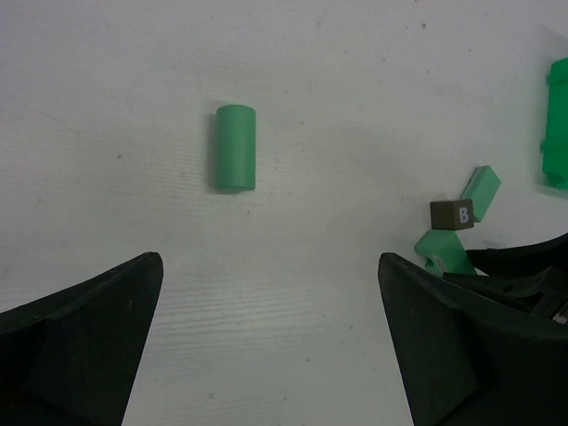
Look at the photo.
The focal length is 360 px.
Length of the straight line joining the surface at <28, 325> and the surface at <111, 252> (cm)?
approx 17.5 cm

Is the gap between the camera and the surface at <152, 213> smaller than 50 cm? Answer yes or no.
yes

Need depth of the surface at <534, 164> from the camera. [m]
That's 0.452 m.

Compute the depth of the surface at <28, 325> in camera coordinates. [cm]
It's about 7.6 cm away.

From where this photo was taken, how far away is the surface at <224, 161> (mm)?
I'd say 258 mm.

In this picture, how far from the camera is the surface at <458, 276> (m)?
Maybe 0.329 m.

